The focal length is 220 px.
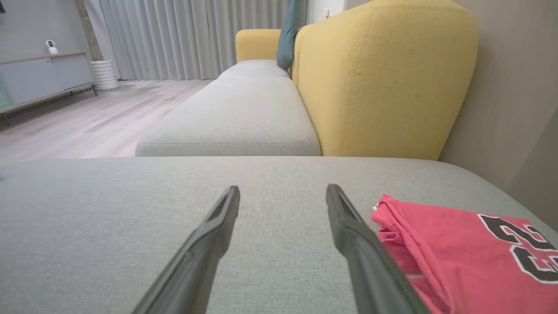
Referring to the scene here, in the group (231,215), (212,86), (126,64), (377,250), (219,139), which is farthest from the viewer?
(126,64)

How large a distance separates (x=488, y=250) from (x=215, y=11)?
3923 mm

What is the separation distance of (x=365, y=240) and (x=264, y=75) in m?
1.56

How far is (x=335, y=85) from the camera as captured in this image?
0.55 m

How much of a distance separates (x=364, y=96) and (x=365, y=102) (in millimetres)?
14

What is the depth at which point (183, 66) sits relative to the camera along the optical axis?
342.5 cm

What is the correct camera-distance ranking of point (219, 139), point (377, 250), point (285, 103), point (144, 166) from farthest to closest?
1. point (285, 103)
2. point (219, 139)
3. point (144, 166)
4. point (377, 250)

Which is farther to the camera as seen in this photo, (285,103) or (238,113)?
(285,103)

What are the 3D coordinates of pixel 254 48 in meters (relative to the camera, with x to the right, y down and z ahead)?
(-0.288, -1.468, 2.481)

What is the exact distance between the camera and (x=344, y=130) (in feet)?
1.80

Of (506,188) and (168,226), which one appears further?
(506,188)

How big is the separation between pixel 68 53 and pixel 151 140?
2676 millimetres

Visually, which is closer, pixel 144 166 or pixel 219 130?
pixel 144 166

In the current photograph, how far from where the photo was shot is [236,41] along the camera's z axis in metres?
2.51

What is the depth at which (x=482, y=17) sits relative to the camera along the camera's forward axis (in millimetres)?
452

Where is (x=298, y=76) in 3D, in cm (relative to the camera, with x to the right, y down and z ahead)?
(12.6, -65.1, 142.8)

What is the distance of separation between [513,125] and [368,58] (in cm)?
32.0

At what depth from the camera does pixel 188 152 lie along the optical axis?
0.60 meters

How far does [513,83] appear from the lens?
40.0cm

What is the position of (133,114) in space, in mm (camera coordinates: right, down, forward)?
(-1337, -553, 1932)

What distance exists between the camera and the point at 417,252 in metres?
0.19

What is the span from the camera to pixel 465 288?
0.17m

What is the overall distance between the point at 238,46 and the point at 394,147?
8.424ft
